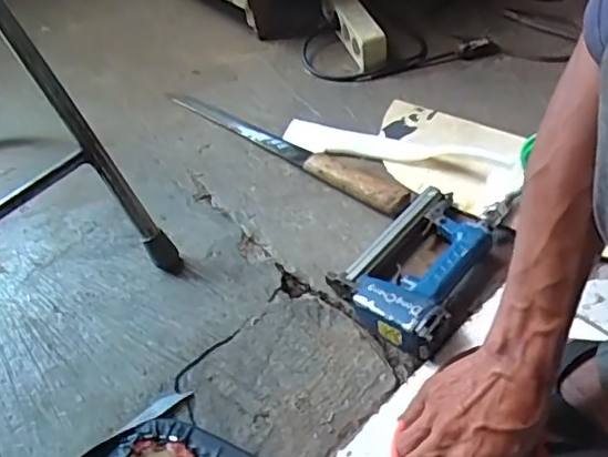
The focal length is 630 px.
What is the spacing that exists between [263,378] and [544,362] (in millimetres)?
281

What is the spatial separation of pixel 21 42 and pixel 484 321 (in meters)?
0.530

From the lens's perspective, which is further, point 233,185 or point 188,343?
point 233,185

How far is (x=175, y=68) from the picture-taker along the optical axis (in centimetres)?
99.5

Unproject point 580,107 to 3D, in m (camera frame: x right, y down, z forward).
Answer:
(0.188, -0.082, 0.426)

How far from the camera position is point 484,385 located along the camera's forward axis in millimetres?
477

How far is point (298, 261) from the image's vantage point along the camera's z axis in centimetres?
72.2

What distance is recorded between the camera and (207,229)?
0.771m

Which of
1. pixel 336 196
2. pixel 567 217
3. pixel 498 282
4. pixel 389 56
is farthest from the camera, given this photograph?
pixel 389 56

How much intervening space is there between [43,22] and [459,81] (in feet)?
2.382

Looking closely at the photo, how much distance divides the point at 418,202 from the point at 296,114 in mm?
249

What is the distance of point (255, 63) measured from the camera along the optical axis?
3.266ft

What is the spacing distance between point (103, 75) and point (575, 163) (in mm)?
801

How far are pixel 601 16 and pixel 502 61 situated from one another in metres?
0.589

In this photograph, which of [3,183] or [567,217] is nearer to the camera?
[567,217]

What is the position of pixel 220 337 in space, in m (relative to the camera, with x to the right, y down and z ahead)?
(-0.089, 0.116, 0.668)

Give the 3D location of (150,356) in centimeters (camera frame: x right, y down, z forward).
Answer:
(-16.2, 13.5, 65.9)

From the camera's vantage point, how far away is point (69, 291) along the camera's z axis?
72.3 cm

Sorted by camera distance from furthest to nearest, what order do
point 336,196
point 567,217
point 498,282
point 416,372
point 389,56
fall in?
point 389,56 > point 336,196 > point 498,282 > point 416,372 > point 567,217

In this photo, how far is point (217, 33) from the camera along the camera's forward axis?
3.354ft

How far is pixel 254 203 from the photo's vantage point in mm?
796

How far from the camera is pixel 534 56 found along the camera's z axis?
951 millimetres

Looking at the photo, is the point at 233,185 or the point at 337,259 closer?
the point at 337,259
